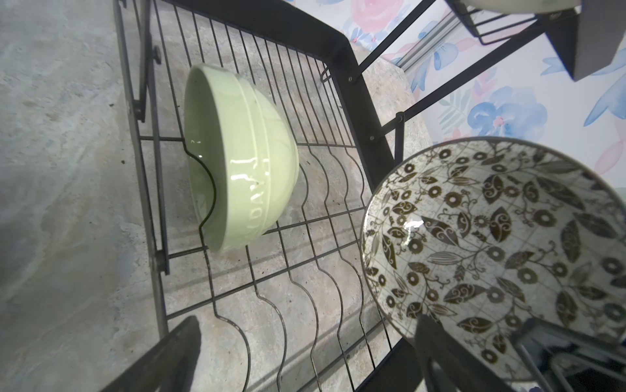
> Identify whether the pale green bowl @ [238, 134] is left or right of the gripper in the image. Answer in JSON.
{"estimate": "left"}
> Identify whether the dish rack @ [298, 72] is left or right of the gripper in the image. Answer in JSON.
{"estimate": "left"}
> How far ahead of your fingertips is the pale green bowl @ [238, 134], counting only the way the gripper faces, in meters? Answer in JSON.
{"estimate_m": 0.048}
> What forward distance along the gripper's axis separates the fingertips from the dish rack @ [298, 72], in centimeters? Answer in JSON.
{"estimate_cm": 33.8}
